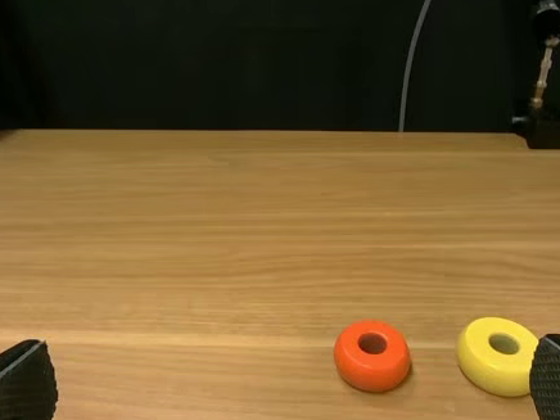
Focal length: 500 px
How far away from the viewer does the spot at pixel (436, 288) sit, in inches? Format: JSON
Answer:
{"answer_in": 14.3}
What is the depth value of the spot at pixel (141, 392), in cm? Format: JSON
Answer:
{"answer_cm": 28.8}
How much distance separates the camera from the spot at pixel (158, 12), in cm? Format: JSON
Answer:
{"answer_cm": 62.5}
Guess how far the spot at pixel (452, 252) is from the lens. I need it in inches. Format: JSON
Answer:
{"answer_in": 15.7}
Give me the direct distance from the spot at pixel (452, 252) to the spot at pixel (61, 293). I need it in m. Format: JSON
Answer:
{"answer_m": 0.297}
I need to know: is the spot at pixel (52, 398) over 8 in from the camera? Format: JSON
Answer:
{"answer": false}
